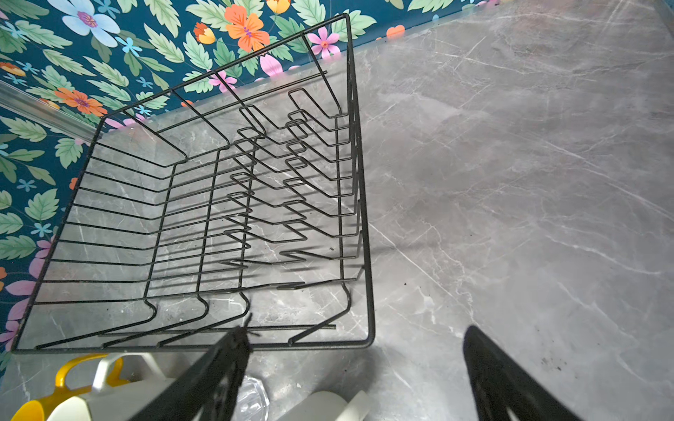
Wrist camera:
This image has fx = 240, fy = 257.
Are my finger tips less than 24 centimetres off from the handle at pixel x=99, y=386? (yes/no)
Answer:
no
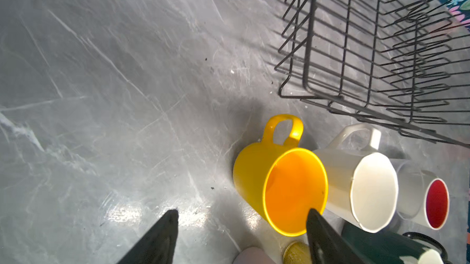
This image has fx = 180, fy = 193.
Are my finger tips less than 8.5 centimetres off from the glossy yellow mug at pixel x=294, y=177? (yes/no)
Answer:
no
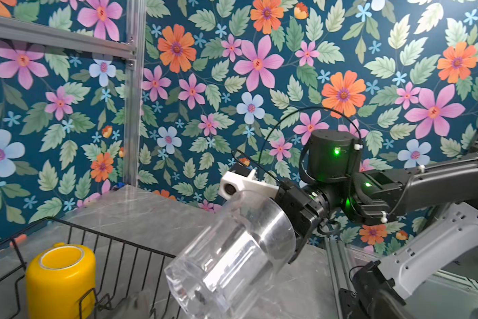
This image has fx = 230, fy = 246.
Are my finger tips less than 20 centimetres off from the yellow mug? (yes/no)
Answer:
no
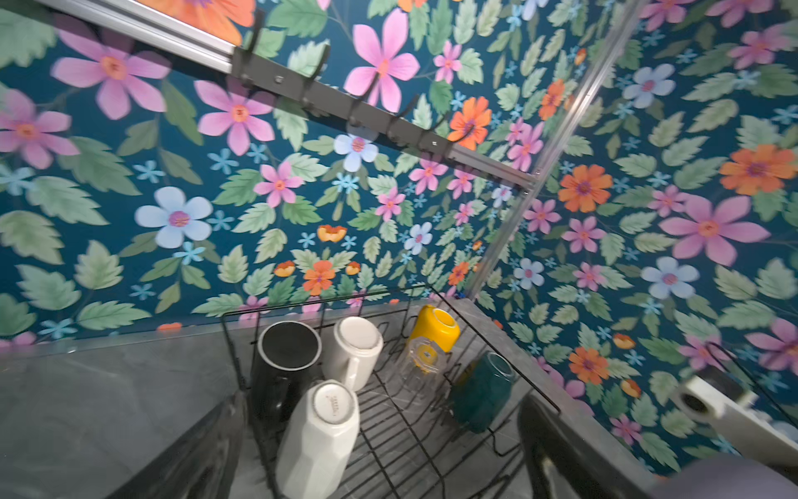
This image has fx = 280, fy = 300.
Are my finger tips less than 40 centimetres off from the black mug at pixel x=286, y=349? (yes/no)
Answer:
yes
